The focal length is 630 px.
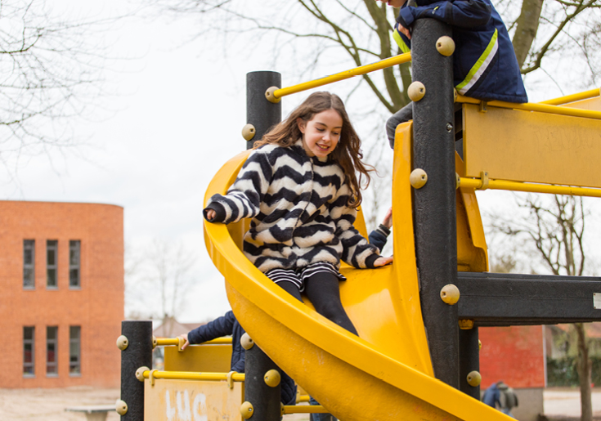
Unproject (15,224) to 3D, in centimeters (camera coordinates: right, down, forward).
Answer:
(-1198, 58, 2631)

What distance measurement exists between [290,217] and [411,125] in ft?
1.97

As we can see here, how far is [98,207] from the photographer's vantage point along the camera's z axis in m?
27.6

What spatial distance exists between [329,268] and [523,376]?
2117 cm

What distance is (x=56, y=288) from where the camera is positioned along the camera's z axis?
1068 inches

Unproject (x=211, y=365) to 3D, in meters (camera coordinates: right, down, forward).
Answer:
(-0.55, 0.96, 3.88)

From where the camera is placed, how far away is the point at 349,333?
6.66 ft

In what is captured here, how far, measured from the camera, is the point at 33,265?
88.0 feet

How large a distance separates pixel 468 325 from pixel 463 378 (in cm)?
41

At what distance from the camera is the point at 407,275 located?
225cm

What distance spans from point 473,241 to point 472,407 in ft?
2.30

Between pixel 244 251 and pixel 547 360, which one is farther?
pixel 547 360

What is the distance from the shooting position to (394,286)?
2.35m

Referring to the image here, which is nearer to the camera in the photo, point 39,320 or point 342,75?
point 342,75

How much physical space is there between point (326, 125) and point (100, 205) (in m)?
26.5

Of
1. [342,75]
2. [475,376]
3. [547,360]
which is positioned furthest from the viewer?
[547,360]

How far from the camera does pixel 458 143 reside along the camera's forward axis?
277cm

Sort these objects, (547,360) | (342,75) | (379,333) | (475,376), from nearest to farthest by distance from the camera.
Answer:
1. (379,333)
2. (342,75)
3. (475,376)
4. (547,360)

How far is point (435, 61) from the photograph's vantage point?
221 cm

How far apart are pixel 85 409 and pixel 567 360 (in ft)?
67.8

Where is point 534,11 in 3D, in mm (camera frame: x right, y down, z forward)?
(2468, -2106, 6613)

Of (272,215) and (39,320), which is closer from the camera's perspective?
(272,215)

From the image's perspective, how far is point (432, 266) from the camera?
2189 millimetres
